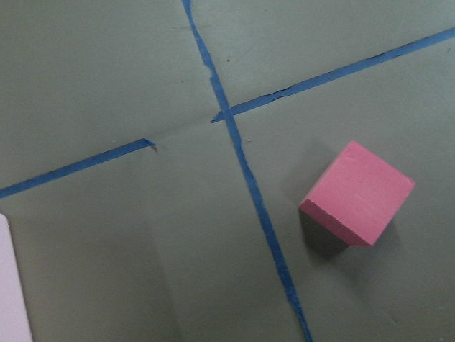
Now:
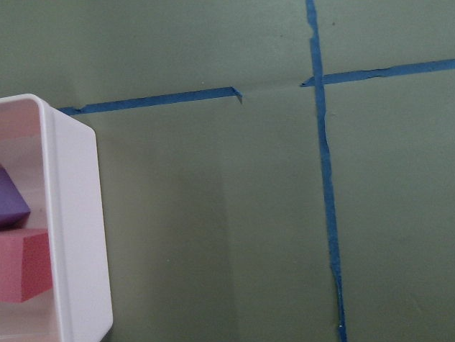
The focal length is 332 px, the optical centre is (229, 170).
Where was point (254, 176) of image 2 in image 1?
[184, 222]
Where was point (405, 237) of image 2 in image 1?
[353, 246]
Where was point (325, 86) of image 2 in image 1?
[234, 116]
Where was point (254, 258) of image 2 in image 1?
[203, 312]
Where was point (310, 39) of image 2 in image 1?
[210, 79]
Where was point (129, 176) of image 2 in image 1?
[51, 255]
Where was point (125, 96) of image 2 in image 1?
[35, 172]
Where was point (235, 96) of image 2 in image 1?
[149, 147]
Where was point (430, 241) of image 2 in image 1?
[380, 244]
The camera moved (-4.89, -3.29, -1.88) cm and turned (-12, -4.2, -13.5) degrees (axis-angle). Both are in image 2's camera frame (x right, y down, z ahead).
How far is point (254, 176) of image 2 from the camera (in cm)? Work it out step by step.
In image 1: (184, 222)
Lens distortion: small
Corrected for the turn = (184, 222) rotated by (12, 4.2, 13.5) degrees = (206, 144)
Shift in x = 206 - 254 = -48 px
Pixels from centre = 206 - 229 = -23 px
Depth = (focal length * move right - pixels from centre * move ahead) / shift = (332 * (-4.89) - (-23) * (-1.88)) / (-48) = (-1623.48 - 43.24) / (-48) = -1666.72 / (-48) = 34.7 cm
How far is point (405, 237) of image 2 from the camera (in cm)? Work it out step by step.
In image 1: (353, 246)
Lens distortion: small
Corrected for the turn = (353, 246) rotated by (12, 4.2, 13.5) degrees = (363, 206)
Shift in x = 363 - 405 = -42 px
Pixels from centre = 363 - 229 = 134 px
Depth = (focal length * move right - pixels from centre * move ahead) / shift = (332 * (-4.89) - 134 * (-1.88)) / (-42) = (-1623.48 - (-251.92)) / (-42) = -1371.56 / (-42) = 32.7 cm
